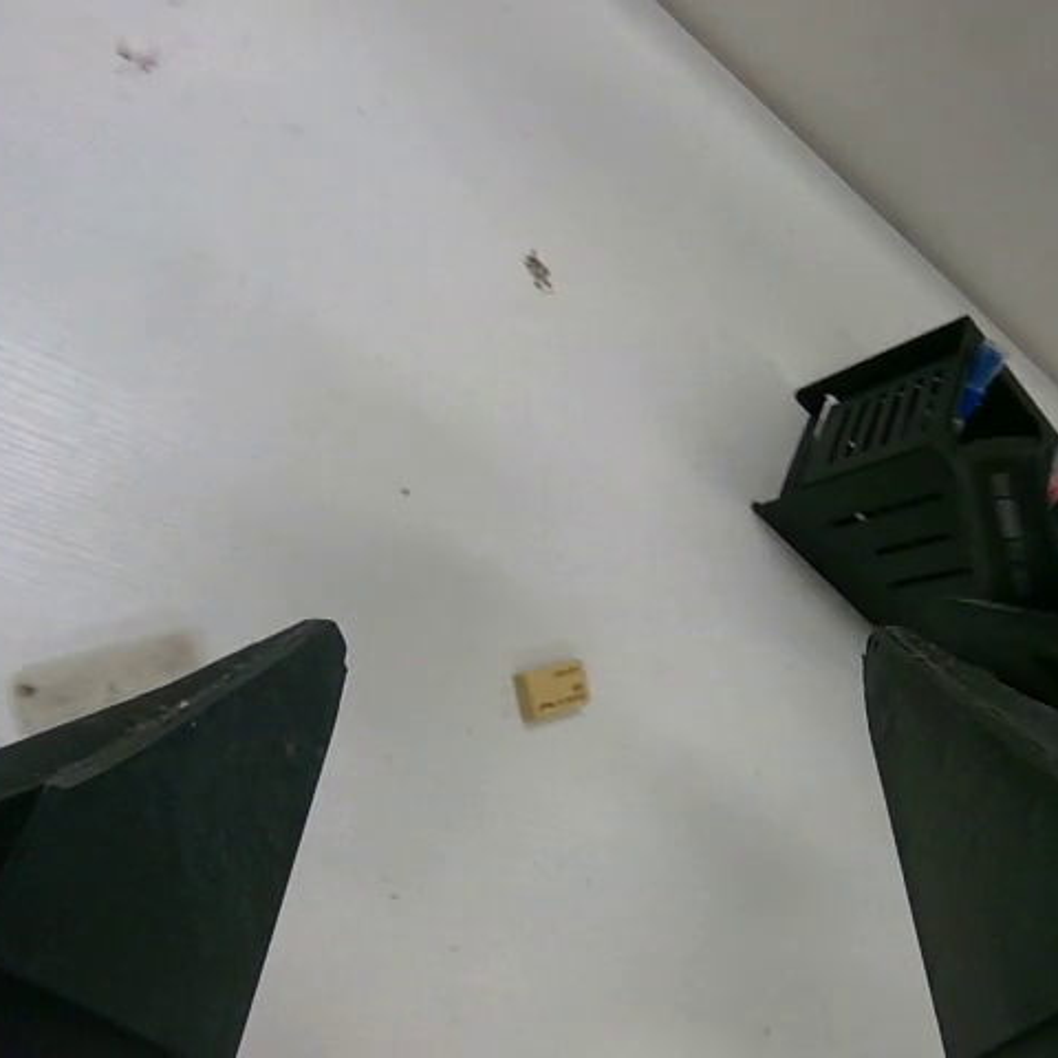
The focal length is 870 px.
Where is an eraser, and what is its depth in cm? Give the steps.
Pixel: (554, 693)
Endpoints: (518, 700), (587, 682)
Apparent size = √((587 − 518)² + (700 − 682)²) = 71 px
Physical size ≈ 3.4 cm
Distance from the camera = focal length × physical size ÷ apparent size = 870 × 3.4 ÷ 71 = 41.7 cm
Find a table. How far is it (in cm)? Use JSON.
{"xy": [267, 397], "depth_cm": 35.4}
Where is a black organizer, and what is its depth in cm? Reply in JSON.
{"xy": [887, 468], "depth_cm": 45.5}
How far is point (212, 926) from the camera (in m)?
0.106
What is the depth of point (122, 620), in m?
0.303
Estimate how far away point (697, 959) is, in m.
0.428
